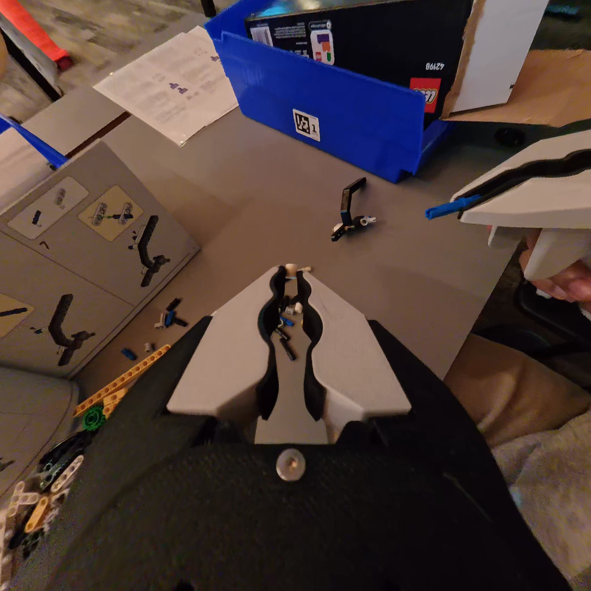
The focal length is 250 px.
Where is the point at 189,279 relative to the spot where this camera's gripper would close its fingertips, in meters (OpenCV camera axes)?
(-0.119, -0.004, 0.125)

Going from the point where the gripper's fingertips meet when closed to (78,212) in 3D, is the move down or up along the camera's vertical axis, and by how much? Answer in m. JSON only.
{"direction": "up", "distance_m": 0.052}

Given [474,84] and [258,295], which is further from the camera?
[474,84]

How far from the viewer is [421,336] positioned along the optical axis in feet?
0.744

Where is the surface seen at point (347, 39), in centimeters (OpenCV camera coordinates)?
(5.3, -26.4, 25.6)

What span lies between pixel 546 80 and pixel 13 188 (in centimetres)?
46.4

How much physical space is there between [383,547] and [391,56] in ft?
1.154

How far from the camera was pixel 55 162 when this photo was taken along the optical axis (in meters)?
0.225

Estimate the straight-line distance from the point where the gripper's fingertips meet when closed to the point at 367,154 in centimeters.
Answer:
21.7

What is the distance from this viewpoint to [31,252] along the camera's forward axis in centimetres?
18.6

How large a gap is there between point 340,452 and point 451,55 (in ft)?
1.044

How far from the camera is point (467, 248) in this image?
0.255 m

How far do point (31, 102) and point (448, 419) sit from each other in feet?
9.930

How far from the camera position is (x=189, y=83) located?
43.1 centimetres

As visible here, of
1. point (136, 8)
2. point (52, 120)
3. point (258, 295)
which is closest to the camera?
point (258, 295)

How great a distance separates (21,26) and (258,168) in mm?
2978

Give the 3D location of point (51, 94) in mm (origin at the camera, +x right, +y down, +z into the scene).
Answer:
(-1350, -1113, 1372)

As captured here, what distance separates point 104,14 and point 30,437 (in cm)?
371.7

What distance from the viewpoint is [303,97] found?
0.280 meters

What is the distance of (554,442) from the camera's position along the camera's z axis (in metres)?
0.197

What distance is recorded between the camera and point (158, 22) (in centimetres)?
207.4

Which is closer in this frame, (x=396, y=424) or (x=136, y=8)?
(x=396, y=424)

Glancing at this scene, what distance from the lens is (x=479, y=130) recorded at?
0.317m

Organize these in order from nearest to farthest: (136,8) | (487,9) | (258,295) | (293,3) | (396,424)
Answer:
(396,424), (258,295), (487,9), (293,3), (136,8)

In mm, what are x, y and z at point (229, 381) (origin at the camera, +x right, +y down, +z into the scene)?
(-19, 25, 71)

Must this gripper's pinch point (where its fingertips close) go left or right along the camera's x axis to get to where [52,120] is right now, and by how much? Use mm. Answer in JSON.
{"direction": "left", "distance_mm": 425}

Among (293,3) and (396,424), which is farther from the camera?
(293,3)
